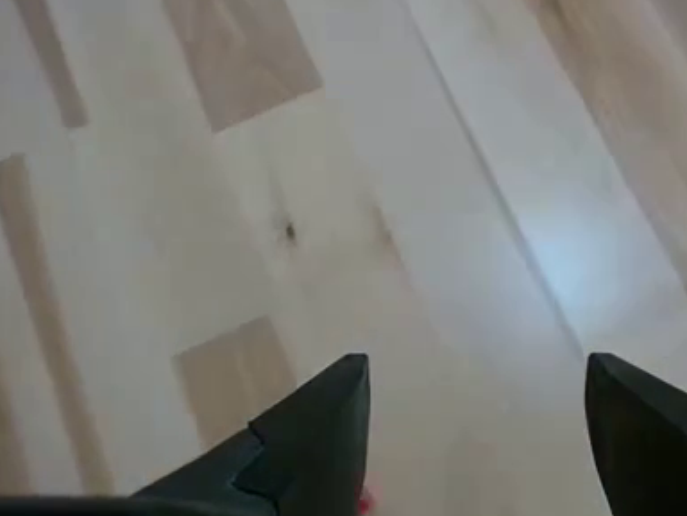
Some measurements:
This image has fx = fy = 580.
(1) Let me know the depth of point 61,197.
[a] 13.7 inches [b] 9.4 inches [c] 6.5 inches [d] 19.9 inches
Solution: [b] 9.4 inches
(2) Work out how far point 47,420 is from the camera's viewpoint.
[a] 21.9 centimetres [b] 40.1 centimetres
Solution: [a] 21.9 centimetres
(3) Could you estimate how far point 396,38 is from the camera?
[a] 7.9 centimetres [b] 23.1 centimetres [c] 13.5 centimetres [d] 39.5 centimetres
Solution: [b] 23.1 centimetres
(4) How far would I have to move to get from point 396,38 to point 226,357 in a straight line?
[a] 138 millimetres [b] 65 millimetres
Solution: [a] 138 millimetres
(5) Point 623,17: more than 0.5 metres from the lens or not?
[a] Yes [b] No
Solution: [b] No
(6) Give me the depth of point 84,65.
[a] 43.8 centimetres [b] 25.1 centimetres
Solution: [b] 25.1 centimetres
